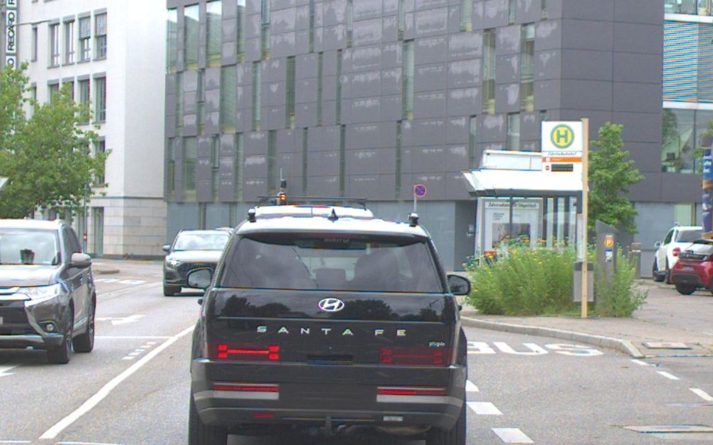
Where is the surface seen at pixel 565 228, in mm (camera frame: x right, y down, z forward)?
(4443, 128, 53694)

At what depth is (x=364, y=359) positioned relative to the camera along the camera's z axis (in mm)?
15937

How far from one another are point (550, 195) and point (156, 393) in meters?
25.6

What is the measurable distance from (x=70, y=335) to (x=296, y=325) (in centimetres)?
1317

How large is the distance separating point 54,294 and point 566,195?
72.0ft

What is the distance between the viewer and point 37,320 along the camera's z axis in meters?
28.6

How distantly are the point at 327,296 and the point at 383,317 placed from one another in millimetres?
378

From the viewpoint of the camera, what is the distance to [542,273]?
46.6 meters

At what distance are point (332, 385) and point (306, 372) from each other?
0.19 meters

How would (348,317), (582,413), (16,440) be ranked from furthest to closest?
(582,413)
(16,440)
(348,317)

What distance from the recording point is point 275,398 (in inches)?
630

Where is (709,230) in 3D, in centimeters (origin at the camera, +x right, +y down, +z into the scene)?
(1070, 24, 7635)

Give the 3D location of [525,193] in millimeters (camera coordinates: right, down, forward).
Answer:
(3299, -550, 49181)

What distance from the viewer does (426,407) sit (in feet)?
52.9

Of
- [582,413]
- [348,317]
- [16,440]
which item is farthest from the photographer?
[582,413]

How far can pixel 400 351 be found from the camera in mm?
15870

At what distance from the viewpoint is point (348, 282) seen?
631 inches

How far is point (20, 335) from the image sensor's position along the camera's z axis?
2862cm

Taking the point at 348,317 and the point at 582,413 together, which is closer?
the point at 348,317

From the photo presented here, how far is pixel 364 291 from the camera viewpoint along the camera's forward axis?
16.1 meters

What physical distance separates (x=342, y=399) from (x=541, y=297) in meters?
31.0

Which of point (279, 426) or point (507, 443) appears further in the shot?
point (507, 443)

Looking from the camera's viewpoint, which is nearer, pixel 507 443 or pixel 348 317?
pixel 348 317
